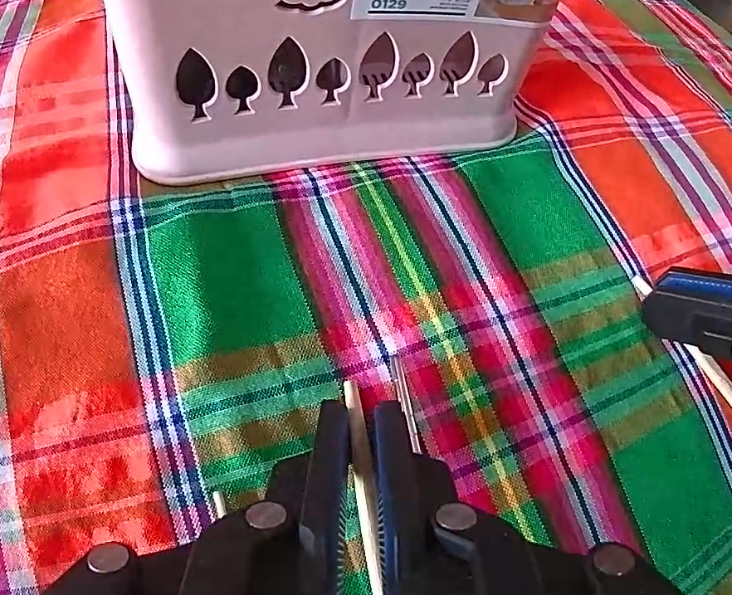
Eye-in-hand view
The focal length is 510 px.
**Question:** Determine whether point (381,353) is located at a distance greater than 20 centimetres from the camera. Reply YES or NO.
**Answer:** NO

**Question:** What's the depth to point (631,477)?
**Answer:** Roughly 12.8 centimetres.

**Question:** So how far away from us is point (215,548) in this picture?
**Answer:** Approximately 7.0 centimetres.

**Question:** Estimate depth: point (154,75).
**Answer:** It's about 12.6 centimetres away.

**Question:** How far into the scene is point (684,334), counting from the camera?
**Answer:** Point (684,334) sits about 14.1 centimetres away.

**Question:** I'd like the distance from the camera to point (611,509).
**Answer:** It's about 12.3 centimetres away.

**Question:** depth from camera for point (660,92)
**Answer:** 22.4 centimetres, roughly.

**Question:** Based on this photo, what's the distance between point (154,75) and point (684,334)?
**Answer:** Roughly 17.9 centimetres.

